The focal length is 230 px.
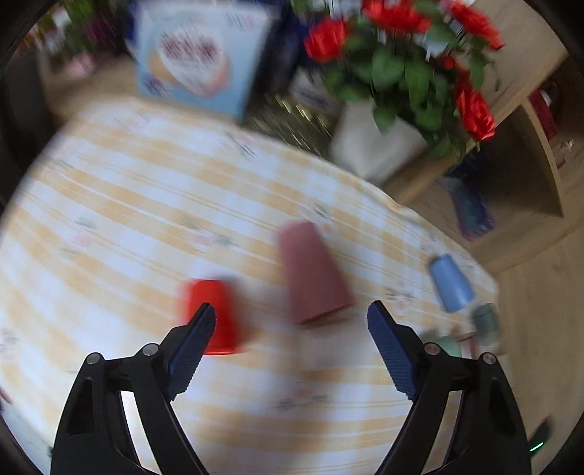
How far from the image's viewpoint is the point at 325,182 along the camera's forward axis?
0.367m

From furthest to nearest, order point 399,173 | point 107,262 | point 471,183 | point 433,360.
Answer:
point 471,183
point 399,173
point 107,262
point 433,360

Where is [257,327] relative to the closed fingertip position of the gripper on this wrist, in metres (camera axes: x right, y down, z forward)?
(-0.036, 0.060, 0.108)

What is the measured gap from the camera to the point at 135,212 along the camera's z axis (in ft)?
0.772

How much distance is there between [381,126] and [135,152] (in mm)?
351

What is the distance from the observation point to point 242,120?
40.4cm

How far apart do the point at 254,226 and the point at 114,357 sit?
0.240 meters

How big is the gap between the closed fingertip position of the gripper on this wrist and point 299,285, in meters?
0.095

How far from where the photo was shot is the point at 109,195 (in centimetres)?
22.7

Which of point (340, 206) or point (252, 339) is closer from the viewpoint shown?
point (252, 339)

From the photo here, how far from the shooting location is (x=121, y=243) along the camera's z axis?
0.702 ft

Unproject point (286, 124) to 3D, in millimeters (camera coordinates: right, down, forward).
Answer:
(-9, -259, 446)

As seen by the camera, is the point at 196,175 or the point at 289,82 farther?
the point at 289,82

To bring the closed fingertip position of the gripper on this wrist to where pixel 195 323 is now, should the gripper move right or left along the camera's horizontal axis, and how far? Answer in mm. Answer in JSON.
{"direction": "left", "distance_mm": 38}

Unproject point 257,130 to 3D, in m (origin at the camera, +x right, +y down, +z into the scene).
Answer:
(-0.065, -0.221, 0.404)

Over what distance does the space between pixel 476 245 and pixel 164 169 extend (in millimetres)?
834

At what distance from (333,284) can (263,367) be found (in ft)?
0.395

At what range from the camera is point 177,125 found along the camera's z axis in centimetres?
31.3

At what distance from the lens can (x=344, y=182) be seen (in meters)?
0.380

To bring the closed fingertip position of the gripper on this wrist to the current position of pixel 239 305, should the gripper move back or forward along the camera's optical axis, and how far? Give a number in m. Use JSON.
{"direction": "forward", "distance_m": 0.111}

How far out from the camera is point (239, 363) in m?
0.214

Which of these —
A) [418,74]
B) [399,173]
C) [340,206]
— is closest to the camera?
[418,74]

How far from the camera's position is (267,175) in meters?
0.332

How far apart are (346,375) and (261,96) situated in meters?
0.584

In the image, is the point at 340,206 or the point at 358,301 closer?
the point at 358,301

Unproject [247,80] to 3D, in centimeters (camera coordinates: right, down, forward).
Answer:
(-7.9, -29.8, 33.2)

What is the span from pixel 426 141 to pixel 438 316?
0.318 meters
